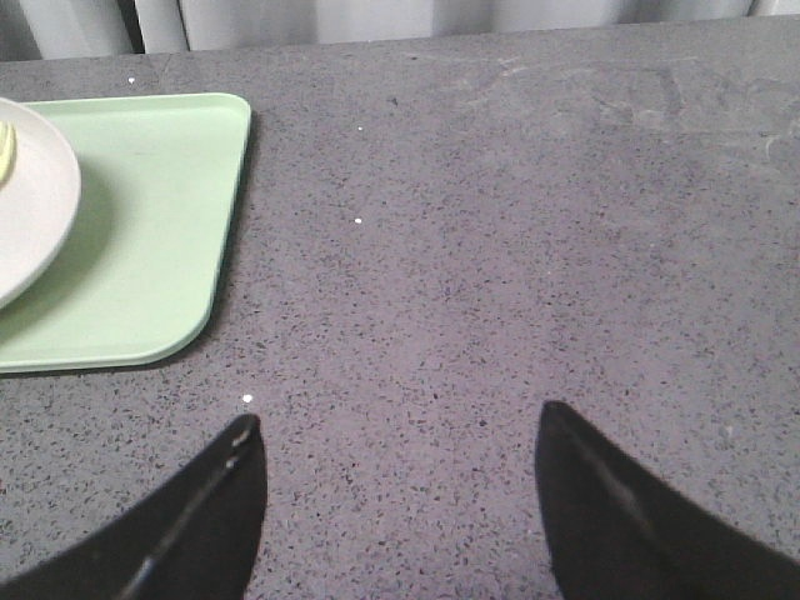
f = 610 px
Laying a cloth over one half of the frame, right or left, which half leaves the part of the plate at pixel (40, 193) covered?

Left.

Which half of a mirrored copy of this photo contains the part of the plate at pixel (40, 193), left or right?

Right.

